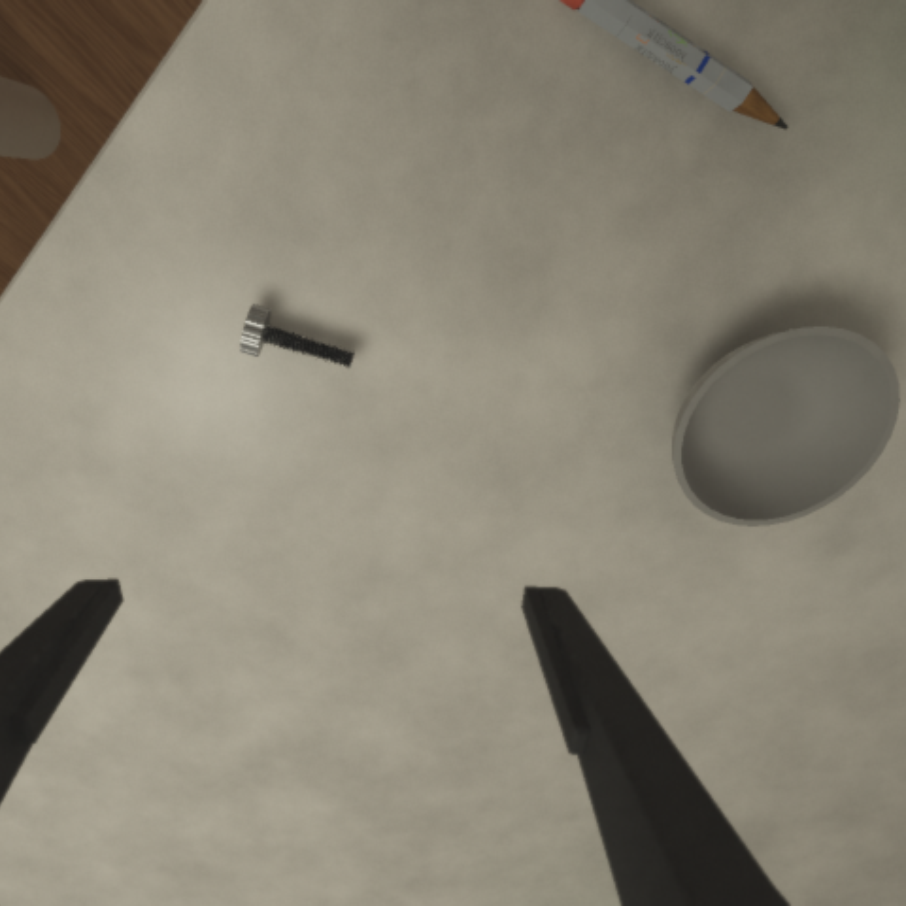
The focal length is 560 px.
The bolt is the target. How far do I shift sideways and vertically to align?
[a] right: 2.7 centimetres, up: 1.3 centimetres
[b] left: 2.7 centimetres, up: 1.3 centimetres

b

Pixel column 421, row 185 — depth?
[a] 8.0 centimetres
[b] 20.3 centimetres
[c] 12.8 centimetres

b

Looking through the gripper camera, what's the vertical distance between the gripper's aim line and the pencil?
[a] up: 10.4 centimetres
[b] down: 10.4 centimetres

a

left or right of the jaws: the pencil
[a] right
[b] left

a

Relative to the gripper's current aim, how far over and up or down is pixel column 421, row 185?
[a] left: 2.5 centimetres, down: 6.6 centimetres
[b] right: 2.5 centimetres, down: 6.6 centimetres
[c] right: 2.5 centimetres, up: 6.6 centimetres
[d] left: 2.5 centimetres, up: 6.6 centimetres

c

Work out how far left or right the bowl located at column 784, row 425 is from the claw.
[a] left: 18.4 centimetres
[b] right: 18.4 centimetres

b

